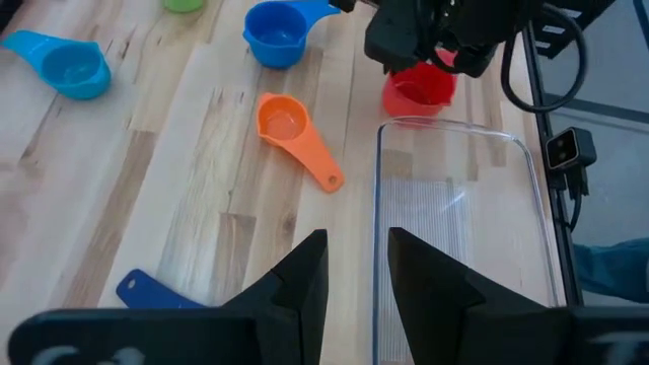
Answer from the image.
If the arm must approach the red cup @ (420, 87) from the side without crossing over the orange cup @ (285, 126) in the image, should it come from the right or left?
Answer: right
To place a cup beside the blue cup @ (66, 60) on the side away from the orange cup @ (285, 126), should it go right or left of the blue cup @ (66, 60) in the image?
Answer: left
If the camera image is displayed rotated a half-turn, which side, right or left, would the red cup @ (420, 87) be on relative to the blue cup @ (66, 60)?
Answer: left
